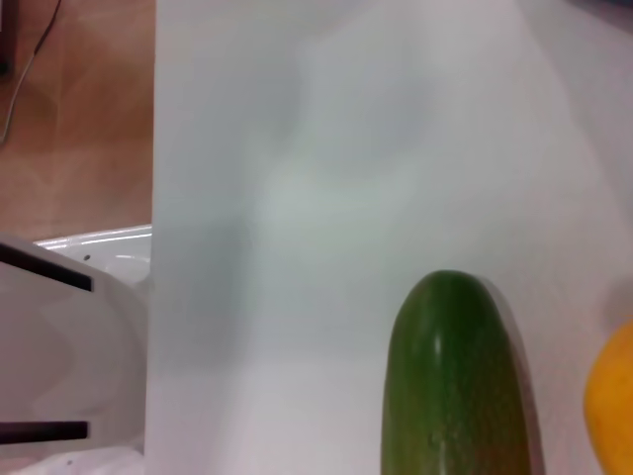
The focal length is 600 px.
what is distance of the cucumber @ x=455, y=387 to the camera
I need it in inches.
7 inches from the camera.
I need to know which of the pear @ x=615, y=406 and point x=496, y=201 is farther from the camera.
Point x=496, y=201 is the farther one.
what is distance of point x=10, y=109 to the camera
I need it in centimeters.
Depth: 146 centimeters.
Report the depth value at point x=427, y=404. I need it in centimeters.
19 centimeters, roughly.
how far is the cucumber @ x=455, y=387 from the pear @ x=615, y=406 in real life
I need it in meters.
Straight line: 0.04 meters.
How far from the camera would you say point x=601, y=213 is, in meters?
Around 0.22 meters.
